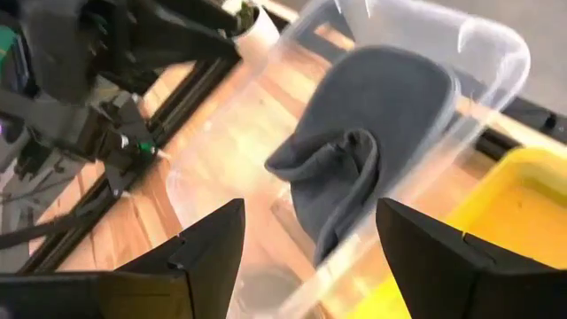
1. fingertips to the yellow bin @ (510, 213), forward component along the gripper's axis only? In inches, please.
5.0
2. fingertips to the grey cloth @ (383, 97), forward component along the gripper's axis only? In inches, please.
6.5
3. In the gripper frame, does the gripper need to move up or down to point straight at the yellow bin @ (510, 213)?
down
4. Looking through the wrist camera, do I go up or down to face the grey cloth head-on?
up
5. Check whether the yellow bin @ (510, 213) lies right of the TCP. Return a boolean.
true
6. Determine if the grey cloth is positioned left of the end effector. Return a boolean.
false
